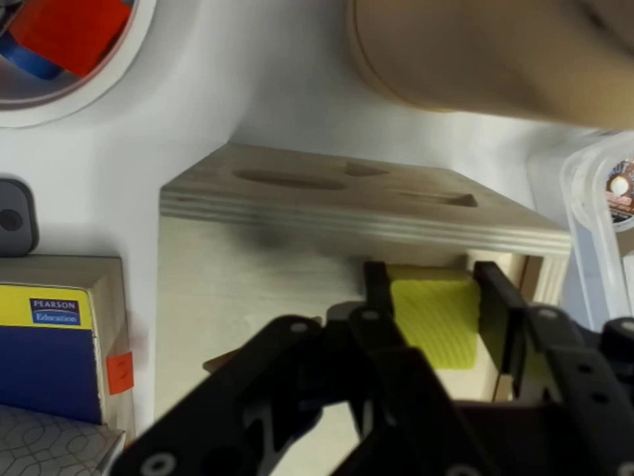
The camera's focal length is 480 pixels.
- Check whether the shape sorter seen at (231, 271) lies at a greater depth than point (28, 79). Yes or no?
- no
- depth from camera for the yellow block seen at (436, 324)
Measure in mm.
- 158 millimetres
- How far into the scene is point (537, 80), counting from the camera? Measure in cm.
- 9.7 centimetres
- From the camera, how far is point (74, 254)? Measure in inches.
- 12.0 inches
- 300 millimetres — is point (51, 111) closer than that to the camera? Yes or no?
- yes
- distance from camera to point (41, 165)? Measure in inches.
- 11.4 inches
